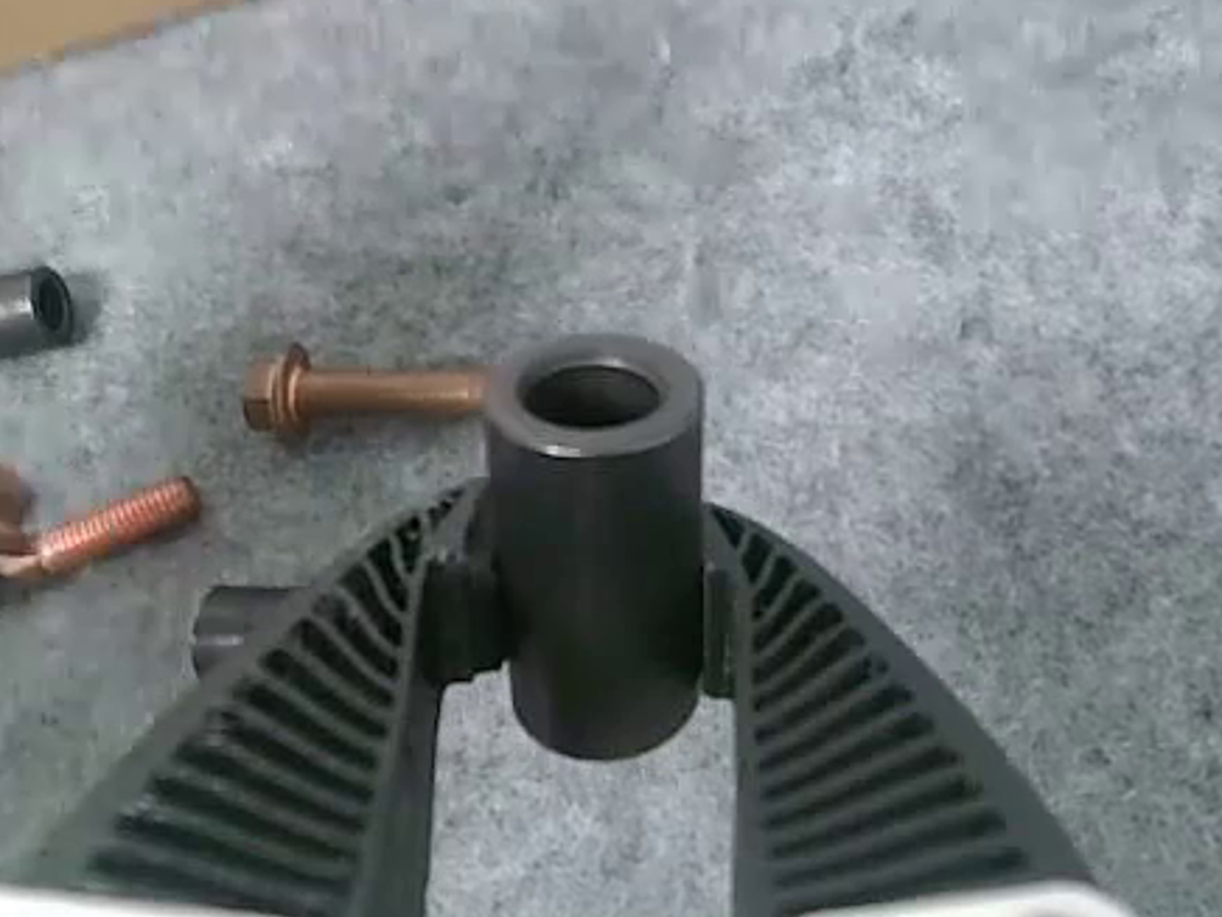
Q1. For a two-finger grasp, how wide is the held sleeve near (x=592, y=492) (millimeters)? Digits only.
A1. 19

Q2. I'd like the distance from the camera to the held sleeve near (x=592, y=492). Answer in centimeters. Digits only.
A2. 10.8

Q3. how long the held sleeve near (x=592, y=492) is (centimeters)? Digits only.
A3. 4.2

